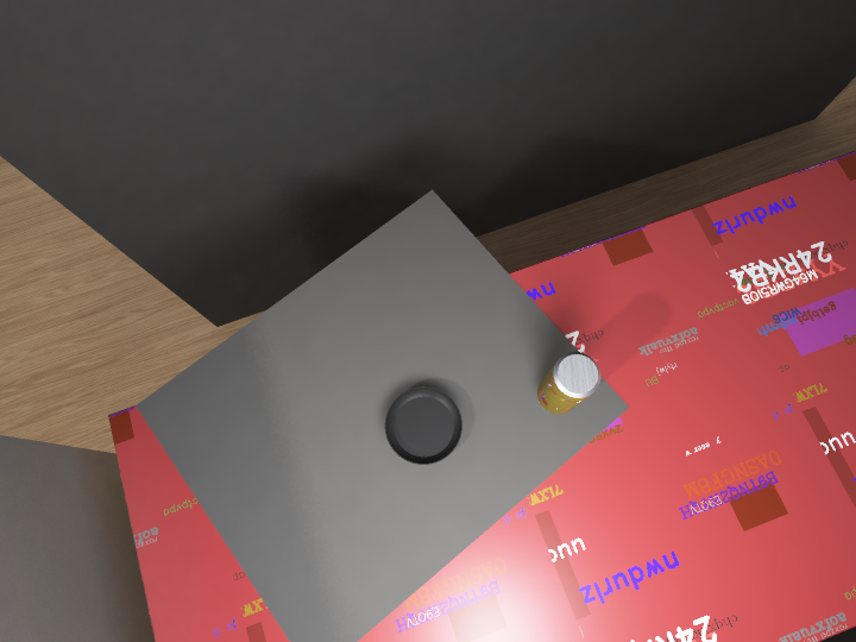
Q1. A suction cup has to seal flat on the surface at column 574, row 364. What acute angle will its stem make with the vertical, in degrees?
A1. About 0°

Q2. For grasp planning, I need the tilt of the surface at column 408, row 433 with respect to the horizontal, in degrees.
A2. About 0°

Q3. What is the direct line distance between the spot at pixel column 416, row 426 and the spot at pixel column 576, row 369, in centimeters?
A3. About 23.0 centimeters

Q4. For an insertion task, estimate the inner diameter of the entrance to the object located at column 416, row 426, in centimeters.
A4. About 9.7 centimeters

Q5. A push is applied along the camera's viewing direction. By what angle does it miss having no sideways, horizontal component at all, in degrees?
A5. About 17°

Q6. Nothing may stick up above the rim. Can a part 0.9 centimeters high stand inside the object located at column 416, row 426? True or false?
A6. True

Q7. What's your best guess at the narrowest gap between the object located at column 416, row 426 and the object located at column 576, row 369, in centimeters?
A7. About 10.4 centimeters

